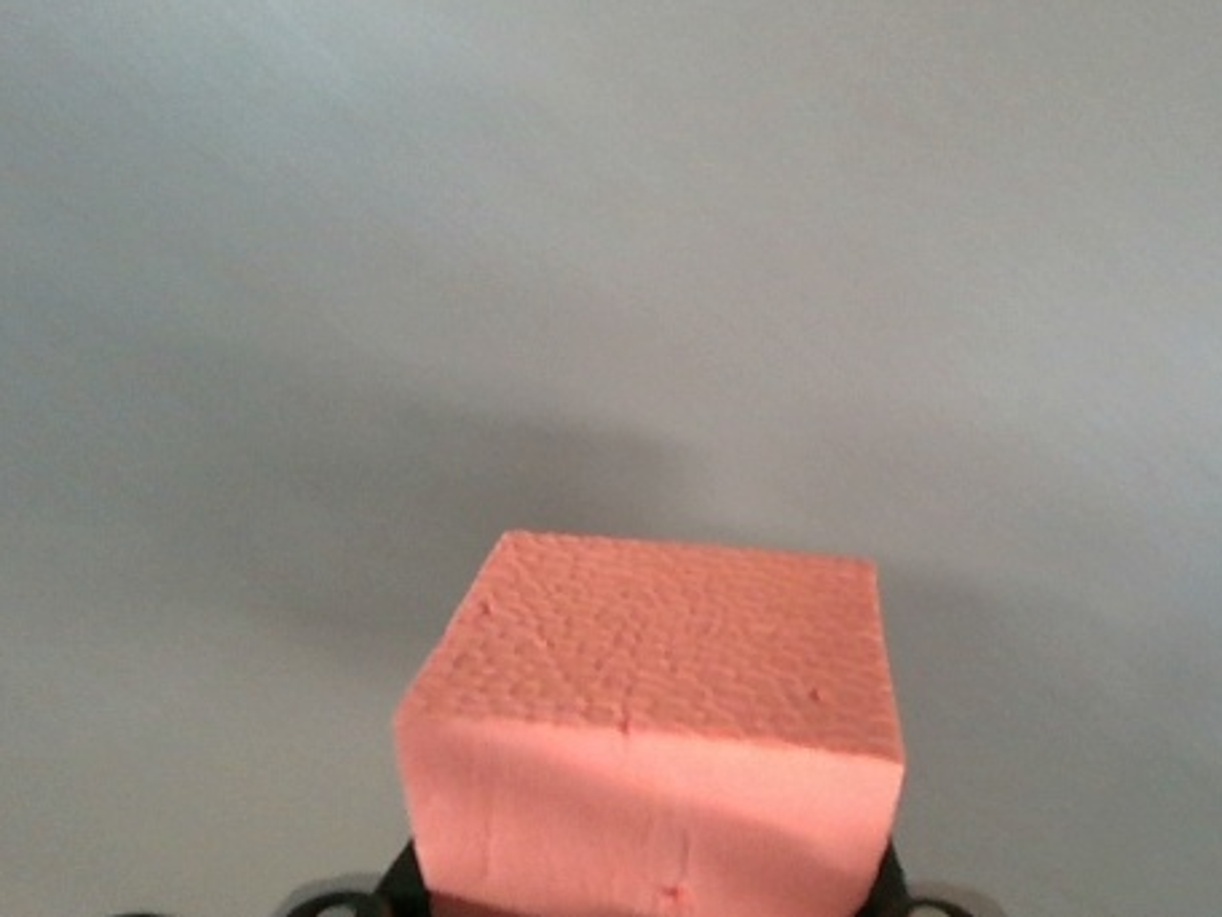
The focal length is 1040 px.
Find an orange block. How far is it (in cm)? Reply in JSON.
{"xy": [649, 744], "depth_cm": 10.8}
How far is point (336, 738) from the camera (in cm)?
26.0
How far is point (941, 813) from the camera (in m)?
0.252
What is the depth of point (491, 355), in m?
0.240
